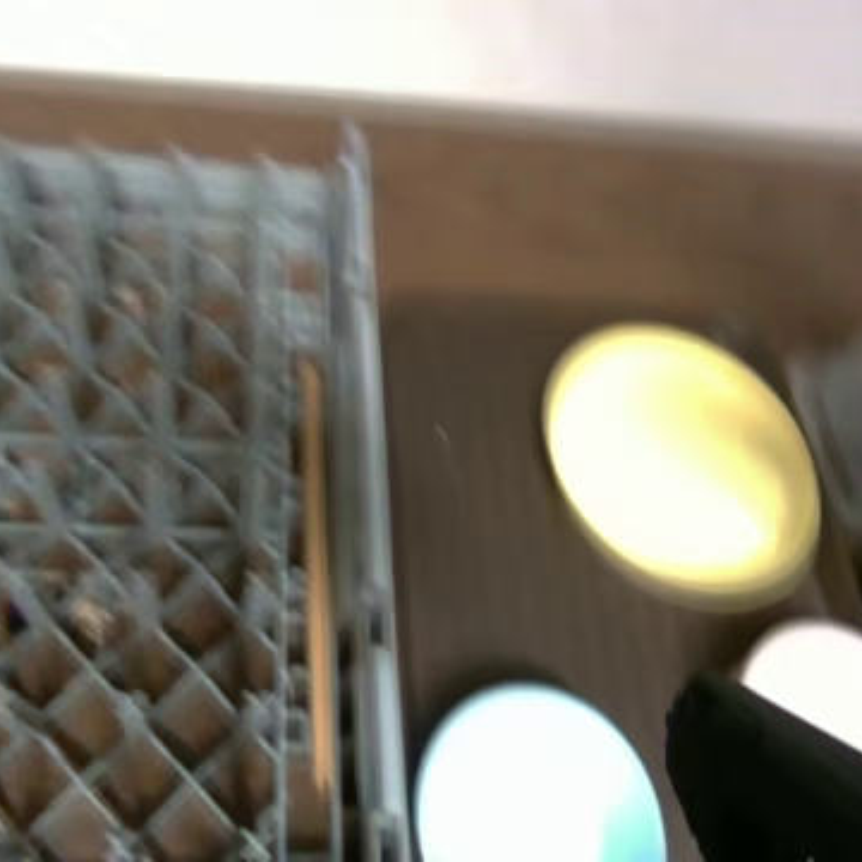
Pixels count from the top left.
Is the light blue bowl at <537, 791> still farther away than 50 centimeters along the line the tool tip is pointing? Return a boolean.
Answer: false
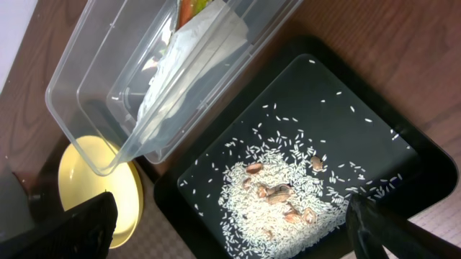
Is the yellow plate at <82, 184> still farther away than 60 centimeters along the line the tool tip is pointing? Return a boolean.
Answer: false
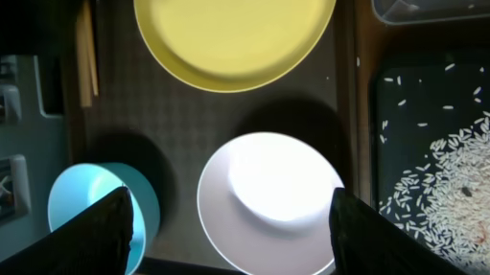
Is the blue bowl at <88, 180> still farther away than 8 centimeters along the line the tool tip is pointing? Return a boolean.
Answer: true
